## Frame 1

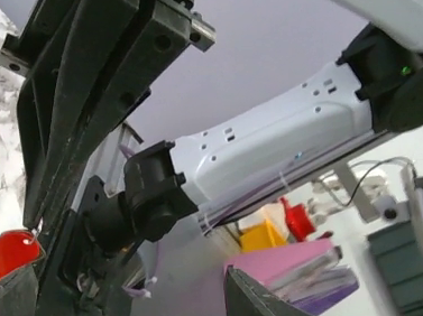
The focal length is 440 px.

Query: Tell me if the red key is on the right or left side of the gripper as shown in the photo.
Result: Left
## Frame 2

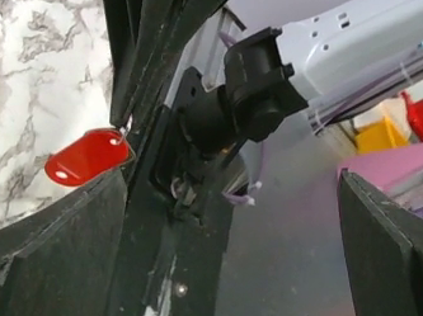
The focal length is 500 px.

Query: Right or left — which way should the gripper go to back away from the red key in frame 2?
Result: Right
